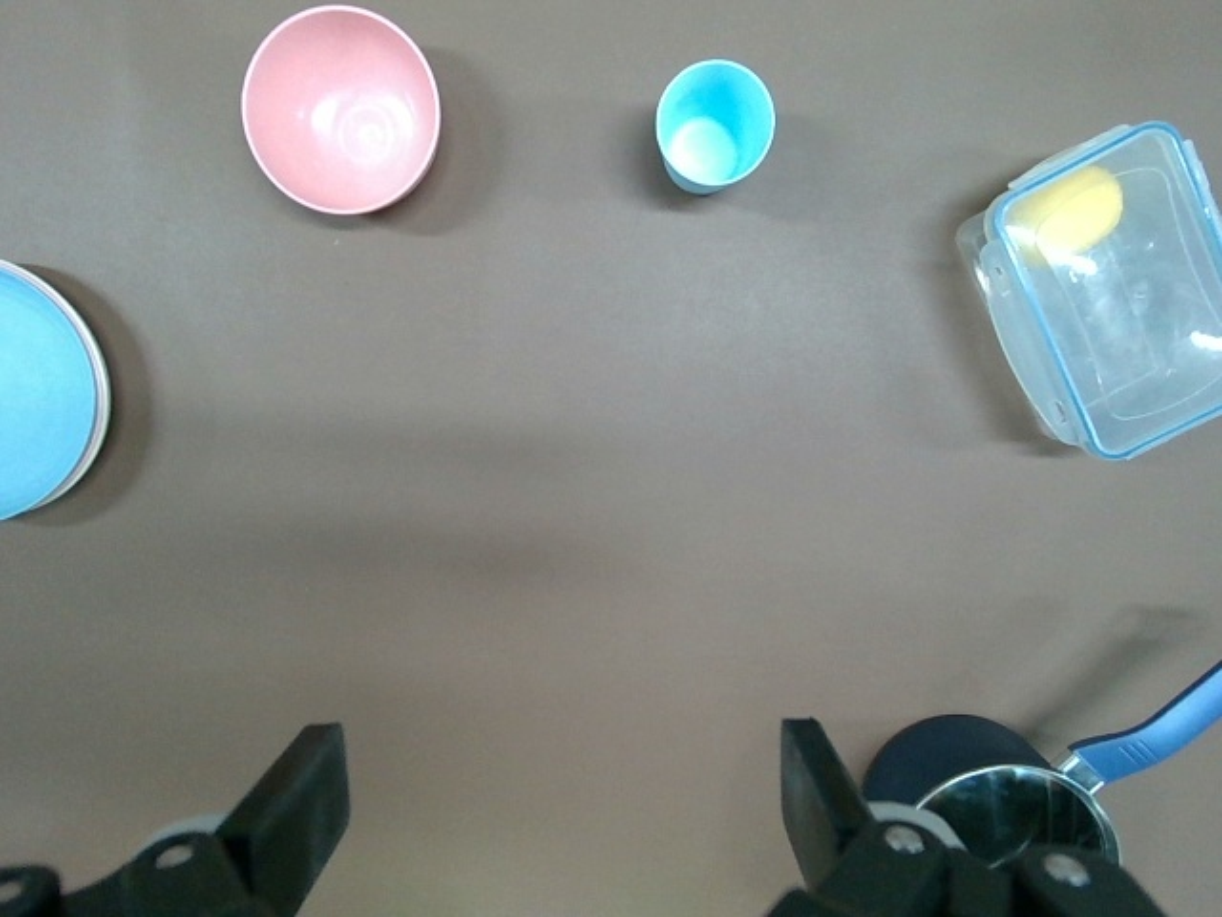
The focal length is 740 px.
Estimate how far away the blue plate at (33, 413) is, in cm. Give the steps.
Physical span ~ 15.8 cm
Edges: (55, 291), (55, 499)
Span in pixels = 499 - 291 = 208 px
Distance from the camera = focal length * physical span / span in pixels = 740 * 15.8 / 208 = 56.2 cm
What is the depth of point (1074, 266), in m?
0.509
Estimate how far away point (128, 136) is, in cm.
55.9
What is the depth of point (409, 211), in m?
0.565
